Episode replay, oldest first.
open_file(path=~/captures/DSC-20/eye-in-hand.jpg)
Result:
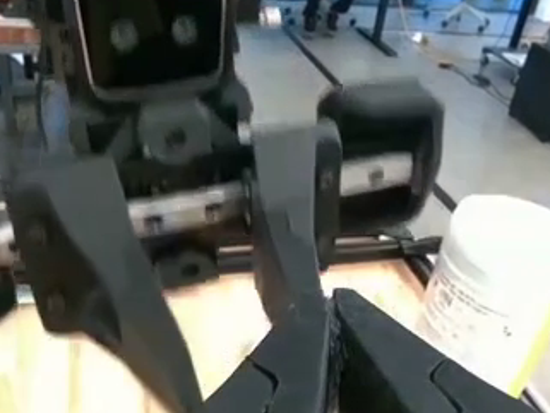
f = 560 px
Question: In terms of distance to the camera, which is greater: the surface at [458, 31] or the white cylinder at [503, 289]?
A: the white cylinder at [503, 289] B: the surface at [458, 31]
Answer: B

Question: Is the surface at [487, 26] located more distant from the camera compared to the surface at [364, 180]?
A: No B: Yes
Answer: B

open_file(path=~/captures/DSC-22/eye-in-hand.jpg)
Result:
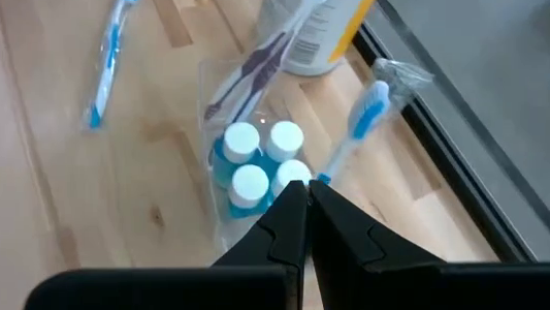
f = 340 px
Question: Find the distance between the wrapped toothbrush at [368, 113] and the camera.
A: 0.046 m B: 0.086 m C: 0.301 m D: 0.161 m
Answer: D

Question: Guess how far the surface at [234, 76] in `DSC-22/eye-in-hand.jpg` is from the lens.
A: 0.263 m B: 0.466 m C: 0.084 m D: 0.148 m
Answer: A

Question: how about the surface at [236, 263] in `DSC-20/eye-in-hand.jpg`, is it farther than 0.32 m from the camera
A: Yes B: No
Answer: A

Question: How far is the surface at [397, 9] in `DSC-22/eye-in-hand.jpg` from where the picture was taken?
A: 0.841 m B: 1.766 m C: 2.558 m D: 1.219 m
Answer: B

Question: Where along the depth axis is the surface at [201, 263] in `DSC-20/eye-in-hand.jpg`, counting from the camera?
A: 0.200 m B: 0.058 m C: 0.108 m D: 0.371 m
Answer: A

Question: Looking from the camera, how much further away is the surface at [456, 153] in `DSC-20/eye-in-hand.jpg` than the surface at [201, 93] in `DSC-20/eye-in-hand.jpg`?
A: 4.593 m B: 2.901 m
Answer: B

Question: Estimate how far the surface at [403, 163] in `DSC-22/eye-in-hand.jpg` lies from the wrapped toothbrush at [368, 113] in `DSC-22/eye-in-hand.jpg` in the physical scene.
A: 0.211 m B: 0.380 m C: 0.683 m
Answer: A

